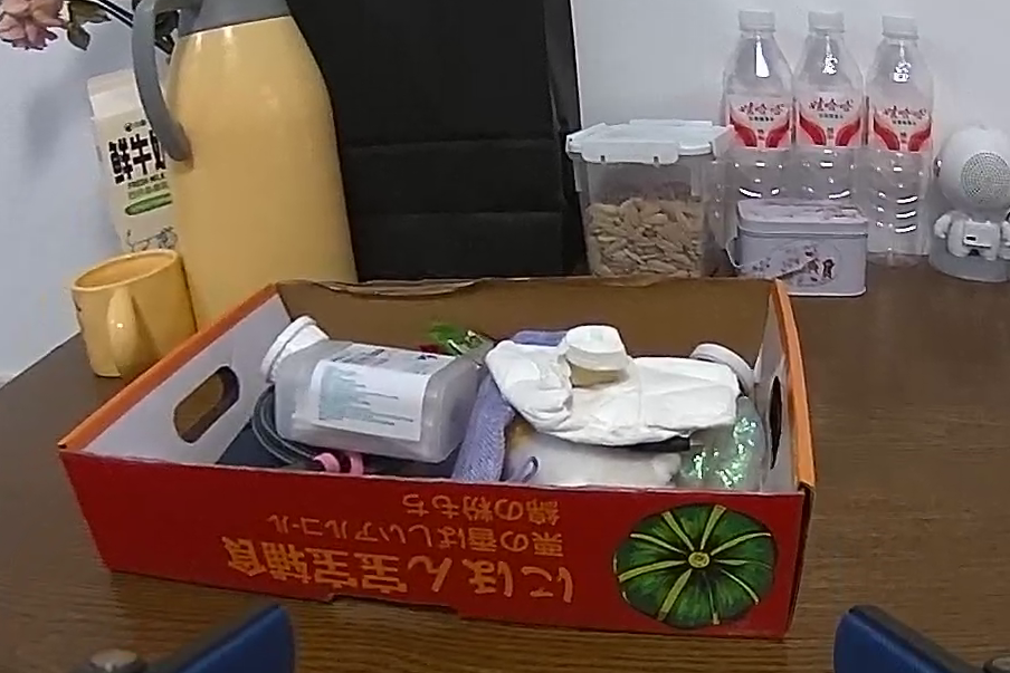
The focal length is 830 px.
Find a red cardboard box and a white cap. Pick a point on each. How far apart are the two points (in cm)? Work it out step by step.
Red cardboard box: at (499, 553), depth ≈ 30.6 cm
White cap: at (301, 330), depth ≈ 40.9 cm
Difference in the image plane ≈ 14.6 cm
Depth difference = 40.9 - 30.6 = 10.3 cm
Distance = √(difference in the image plane² + depth difference²) = √(14.6² + 10.3²) = 17.9 cm
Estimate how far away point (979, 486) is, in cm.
39.0
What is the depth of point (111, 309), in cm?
53.5
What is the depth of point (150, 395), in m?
0.40
